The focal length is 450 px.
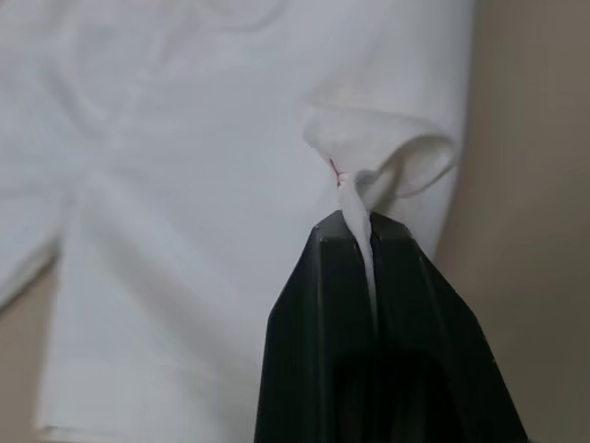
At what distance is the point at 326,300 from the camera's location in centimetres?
6.6

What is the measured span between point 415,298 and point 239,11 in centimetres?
23.1

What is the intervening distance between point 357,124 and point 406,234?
0.03 meters

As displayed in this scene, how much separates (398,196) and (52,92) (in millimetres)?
271

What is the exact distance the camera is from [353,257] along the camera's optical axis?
0.238 feet

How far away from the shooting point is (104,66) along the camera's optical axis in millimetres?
280

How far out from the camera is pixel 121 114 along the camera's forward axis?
0.25 metres

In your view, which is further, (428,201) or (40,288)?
(40,288)

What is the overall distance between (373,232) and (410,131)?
0.03m

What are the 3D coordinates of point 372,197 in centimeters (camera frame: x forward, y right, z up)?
(8.6, 1.5, 0.5)

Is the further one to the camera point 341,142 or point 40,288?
point 40,288

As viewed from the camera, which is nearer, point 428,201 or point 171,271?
point 428,201

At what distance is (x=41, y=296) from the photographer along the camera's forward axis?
0.21 metres

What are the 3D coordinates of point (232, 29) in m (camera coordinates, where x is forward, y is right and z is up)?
(0.244, -0.035, 0.106)

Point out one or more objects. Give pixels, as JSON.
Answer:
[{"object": "shorts", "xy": [233, 135]}]

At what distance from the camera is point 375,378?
0.06 meters

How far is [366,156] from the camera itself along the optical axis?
9.1 cm

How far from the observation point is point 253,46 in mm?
229
